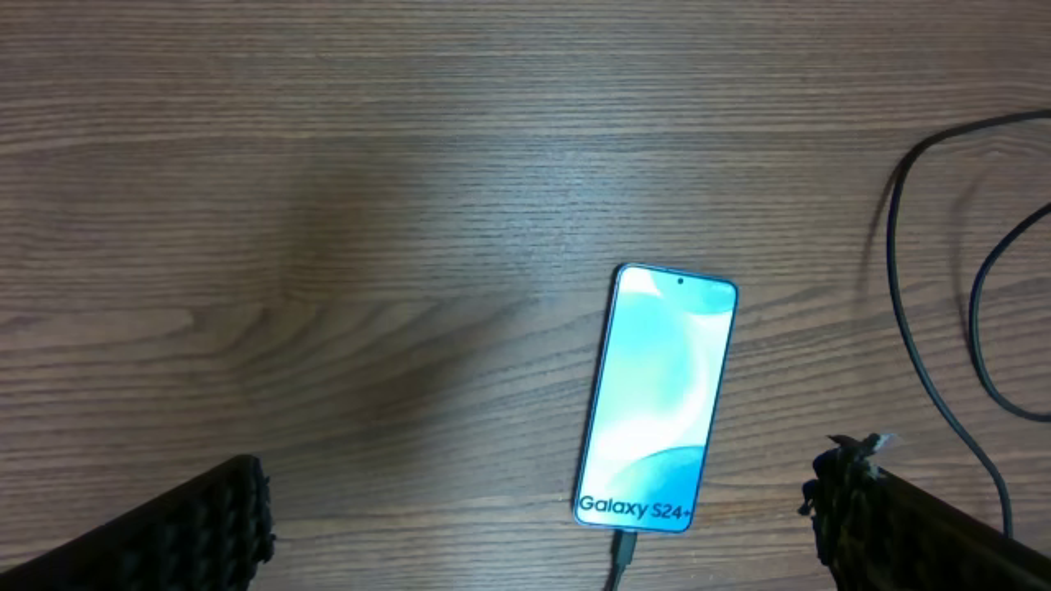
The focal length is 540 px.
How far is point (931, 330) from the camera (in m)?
0.345
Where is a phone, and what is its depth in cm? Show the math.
Position in the image: (674, 306)
Edges: (632, 530), (679, 271)
Apparent span = √((679 − 632)² + (530 − 271)²) = 263 px
True span ≈ 15.8 cm
Depth = focal length × true span ÷ apparent span = 540 × 15.8 ÷ 263 = 32.4 cm
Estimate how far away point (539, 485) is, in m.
0.320
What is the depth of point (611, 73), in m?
0.300
